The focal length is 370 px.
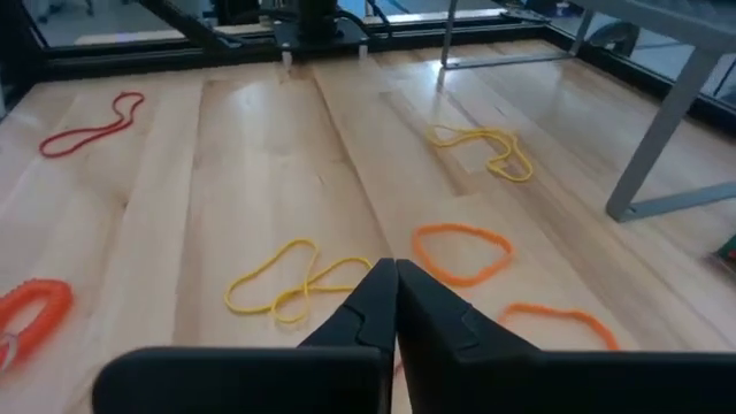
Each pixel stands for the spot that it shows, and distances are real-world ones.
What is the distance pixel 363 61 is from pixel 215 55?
199 millimetres

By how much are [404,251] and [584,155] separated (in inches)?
8.54

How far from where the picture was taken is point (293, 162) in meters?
0.335

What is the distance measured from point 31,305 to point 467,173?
12.54 inches

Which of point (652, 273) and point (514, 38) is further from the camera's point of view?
point (514, 38)

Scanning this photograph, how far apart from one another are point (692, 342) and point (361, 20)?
0.533 meters

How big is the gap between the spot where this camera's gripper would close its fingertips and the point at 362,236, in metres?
0.157

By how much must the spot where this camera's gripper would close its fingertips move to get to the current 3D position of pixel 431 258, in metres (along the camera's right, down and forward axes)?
(0.035, 0.014, 0.142)

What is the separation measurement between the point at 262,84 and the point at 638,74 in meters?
0.469

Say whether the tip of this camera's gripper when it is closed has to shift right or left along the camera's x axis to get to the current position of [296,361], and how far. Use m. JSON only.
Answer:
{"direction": "left", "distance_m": 0.017}

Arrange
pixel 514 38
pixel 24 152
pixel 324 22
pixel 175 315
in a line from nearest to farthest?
pixel 175 315 → pixel 24 152 → pixel 324 22 → pixel 514 38

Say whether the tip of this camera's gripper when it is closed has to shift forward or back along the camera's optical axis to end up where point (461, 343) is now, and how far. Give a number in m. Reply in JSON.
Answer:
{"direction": "back", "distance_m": 0.049}

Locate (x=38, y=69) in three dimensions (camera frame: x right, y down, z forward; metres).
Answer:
(-0.398, -0.171, 0.451)

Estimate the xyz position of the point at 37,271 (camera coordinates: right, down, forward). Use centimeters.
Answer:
(-21.2, 4.1, 24.0)

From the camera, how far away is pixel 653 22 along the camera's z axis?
0.226 m

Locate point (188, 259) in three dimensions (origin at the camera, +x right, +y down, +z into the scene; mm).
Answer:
(-118, 34, 249)

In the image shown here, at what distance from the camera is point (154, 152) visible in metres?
0.345

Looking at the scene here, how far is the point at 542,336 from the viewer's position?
8.21 inches

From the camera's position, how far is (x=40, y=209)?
0.284 metres

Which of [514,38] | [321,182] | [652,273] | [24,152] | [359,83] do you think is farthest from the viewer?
[514,38]

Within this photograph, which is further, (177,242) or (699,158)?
(699,158)

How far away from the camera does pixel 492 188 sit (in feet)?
1.018

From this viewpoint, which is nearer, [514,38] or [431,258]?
[431,258]

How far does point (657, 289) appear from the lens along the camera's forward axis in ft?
0.766

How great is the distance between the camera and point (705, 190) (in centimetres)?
30.9

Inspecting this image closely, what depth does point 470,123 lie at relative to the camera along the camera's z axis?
0.391 metres

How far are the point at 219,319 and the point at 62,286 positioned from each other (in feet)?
0.327
